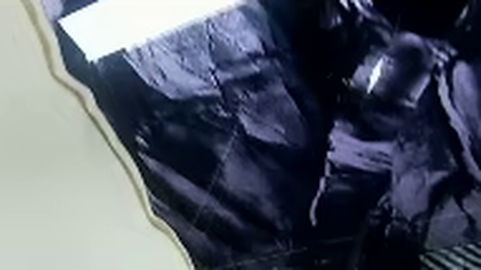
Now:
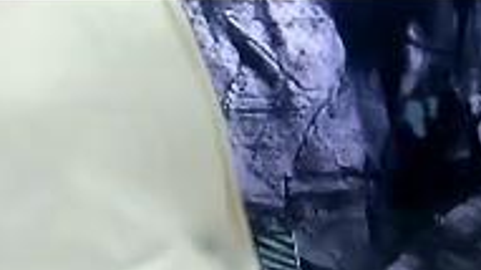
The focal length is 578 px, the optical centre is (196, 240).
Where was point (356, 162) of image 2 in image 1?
[256, 47]
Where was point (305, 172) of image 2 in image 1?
[223, 63]
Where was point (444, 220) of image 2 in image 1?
[353, 83]
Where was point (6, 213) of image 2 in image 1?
[49, 131]
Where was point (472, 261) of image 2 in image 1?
[400, 118]
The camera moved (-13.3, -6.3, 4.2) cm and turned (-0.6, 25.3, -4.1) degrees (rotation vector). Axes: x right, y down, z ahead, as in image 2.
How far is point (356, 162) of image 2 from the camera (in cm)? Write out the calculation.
Same point in image 1: (256, 47)
Lens distortion: small
With the camera's turn undone = (256, 47) rotated by (0.6, -25.3, 4.1) degrees = (8, 26)
Disparity in x = 8 - 356 = -348 px
Pixels from centre = 8 - 196 = -188 px
Depth = (focal length * move right - pixels from centre * move ahead) / disparity = (578 * (-13.3) - (-188) * 4.2) / (-348) = (-7687.4 - (-789.6)) / (-348) = -6897.8 / (-348) = 19.8 cm
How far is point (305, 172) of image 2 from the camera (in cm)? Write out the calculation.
Same point in image 1: (223, 63)
Lens distortion: small
With the camera's turn undone = (223, 63) rotated by (0.6, -25.3, 4.1) degrees = (-30, 35)
Disparity in x = -30 - 305 = -335 px
Pixels from centre = -30 - 196 = -226 px
Depth = (focal length * move right - pixels from centre * move ahead) / disparity = (578 * (-13.3) - (-226) * 4.2) / (-335) = (-7687.4 - (-949.2)) / (-335) = -6738.2 / (-335) = 20.1 cm
